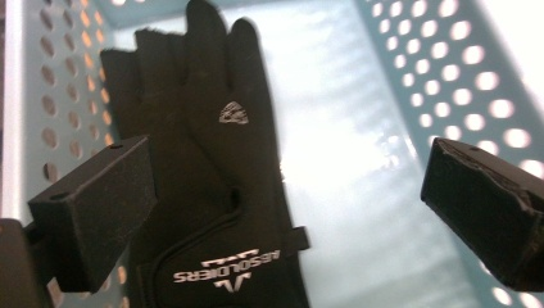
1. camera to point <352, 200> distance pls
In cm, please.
17.9 centimetres
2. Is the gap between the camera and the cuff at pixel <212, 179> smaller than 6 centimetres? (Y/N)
N
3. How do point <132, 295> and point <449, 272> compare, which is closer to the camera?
point <132, 295>
